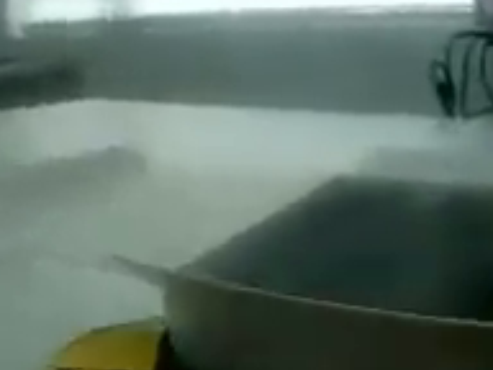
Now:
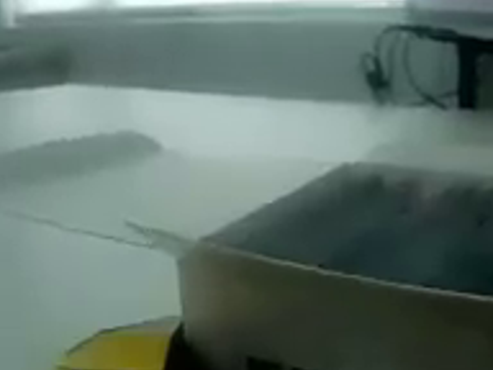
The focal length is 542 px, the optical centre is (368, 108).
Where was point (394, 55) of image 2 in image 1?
[468, 63]
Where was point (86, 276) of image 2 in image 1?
out of view
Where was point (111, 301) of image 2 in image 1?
out of view
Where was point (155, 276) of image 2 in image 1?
out of view
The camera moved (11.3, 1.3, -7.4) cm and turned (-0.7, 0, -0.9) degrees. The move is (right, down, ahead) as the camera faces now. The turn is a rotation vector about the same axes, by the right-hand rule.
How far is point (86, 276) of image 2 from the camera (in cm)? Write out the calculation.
Same point in image 1: out of view, so can't triangulate
Depth by eye ≈ 22.6 cm
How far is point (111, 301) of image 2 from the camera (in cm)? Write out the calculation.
Same point in image 1: out of view, so can't triangulate
Depth by eye ≈ 20.4 cm
